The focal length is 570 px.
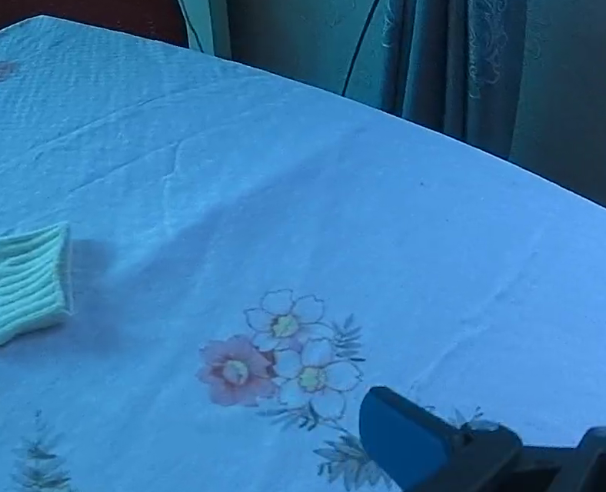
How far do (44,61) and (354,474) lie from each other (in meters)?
0.484

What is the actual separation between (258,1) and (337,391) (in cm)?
75.7

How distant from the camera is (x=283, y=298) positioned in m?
0.261

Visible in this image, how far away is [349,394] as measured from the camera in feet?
0.729

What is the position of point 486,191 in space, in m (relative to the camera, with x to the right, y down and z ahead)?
(0.111, -0.032, 0.332)

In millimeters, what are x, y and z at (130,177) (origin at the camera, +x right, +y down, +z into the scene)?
(-104, -42, 336)

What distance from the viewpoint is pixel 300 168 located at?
13.48 inches

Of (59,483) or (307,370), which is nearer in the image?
(59,483)

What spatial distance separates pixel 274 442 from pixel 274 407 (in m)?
0.015

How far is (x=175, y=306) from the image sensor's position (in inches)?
10.01

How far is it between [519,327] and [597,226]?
4.33 inches

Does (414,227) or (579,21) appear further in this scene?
(579,21)

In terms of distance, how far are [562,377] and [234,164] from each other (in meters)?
0.221

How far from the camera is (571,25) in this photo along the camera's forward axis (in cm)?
57.8

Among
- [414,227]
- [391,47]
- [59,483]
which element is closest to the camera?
[59,483]

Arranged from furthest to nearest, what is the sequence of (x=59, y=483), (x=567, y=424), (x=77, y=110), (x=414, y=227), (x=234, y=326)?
(x=77, y=110), (x=414, y=227), (x=234, y=326), (x=567, y=424), (x=59, y=483)

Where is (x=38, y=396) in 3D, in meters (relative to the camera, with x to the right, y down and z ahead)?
(-0.106, 0.062, 0.211)

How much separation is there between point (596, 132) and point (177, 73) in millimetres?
493

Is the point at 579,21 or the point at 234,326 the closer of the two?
the point at 234,326

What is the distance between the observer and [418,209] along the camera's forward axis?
316mm

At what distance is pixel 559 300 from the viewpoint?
26.5cm

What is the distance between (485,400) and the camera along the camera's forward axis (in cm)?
22.1

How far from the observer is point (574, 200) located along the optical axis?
1.083ft
